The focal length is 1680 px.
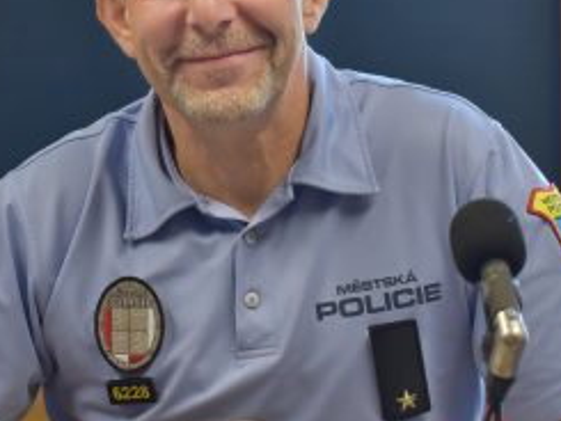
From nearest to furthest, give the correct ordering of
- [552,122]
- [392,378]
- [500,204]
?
[500,204], [392,378], [552,122]

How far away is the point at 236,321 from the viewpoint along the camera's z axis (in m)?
1.80

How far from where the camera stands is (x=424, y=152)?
1.91 m

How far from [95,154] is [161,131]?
8 cm

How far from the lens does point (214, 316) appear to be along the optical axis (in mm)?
1810

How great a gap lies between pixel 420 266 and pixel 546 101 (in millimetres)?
903

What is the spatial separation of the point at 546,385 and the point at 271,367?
289 mm

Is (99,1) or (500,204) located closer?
(500,204)

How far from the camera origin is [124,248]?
187cm

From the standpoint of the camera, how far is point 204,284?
1.82m

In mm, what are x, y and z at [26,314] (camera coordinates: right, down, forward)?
(-290, 119, 1900)

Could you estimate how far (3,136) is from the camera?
2759 mm

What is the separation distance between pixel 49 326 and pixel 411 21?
1.02 m

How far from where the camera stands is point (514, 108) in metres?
2.67

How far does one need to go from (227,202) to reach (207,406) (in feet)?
0.78

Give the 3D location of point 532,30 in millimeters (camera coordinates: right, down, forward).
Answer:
(394, -283, 2665)

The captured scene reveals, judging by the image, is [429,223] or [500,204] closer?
[500,204]

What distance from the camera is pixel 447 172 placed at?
189cm

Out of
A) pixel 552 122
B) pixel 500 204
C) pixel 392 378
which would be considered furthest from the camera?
pixel 552 122

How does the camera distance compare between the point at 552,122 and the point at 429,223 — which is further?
the point at 552,122

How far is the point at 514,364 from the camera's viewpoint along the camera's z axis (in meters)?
1.16

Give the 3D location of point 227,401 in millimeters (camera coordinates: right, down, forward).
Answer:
(-57, 205, 1806)

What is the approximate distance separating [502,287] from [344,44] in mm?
1541
